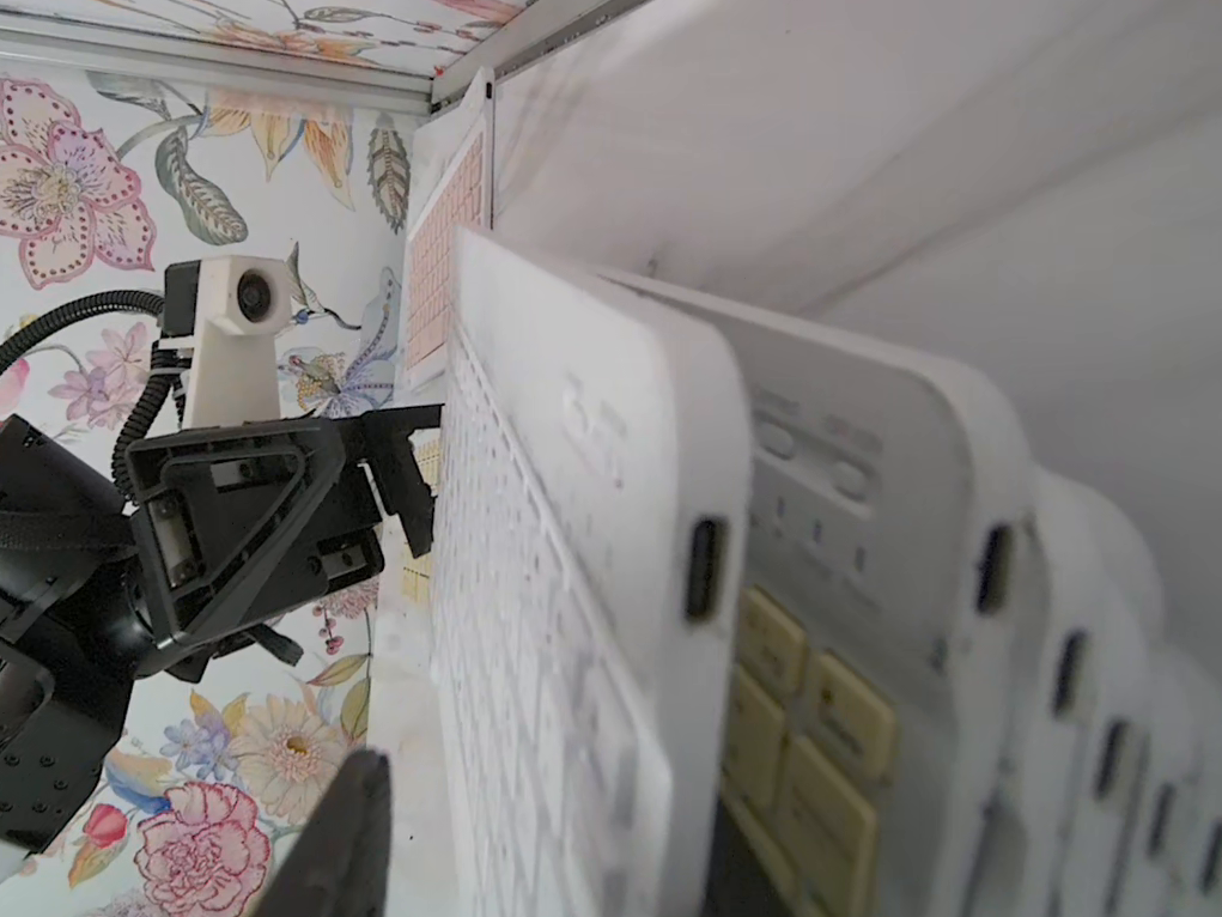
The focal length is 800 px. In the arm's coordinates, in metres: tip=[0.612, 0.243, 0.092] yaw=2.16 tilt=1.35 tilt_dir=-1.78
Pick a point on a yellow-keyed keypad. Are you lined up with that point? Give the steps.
Yellow-keyed keypad: at (749, 746)
Where the gripper would land if it went straight down: (745, 786)
Offset right in the picture ≈ 0.002 m
Offset up in the picture ≈ 0.005 m
Picture right, in the arm's axes = (cos(yaw), sin(yaw)) = (cos(2.16), sin(2.16)) = (-0.556, 0.831)
Picture up, in the arm's axes = (-sin(yaw), cos(yaw)) = (-0.831, -0.556)
Move = offset right · picture right + offset up · picture up = 0.002 · (-0.556, 0.831) + 0.005 · (-0.831, -0.556) = (-0.005, -0.001) m
New position = tip + move = (0.612, 0.243) + (-0.005, -0.001) = (0.607, 0.242) m
Distance to move = √((-0.005)² + (-0.001)²) = 0.005 m
Lined up (within 0.02 m)? 0.005 < 0.02, so yes
